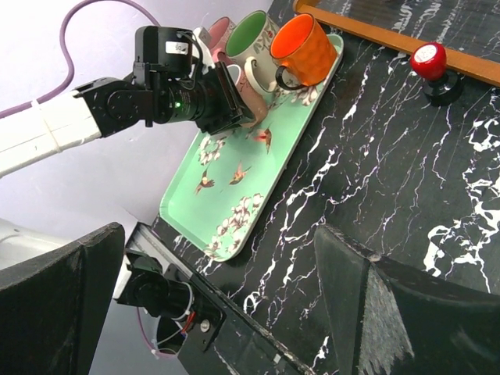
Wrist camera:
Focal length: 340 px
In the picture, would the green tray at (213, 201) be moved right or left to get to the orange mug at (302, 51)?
Right.

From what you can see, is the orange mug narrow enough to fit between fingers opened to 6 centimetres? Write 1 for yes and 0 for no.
0

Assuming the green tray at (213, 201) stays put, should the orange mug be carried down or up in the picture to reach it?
Down.

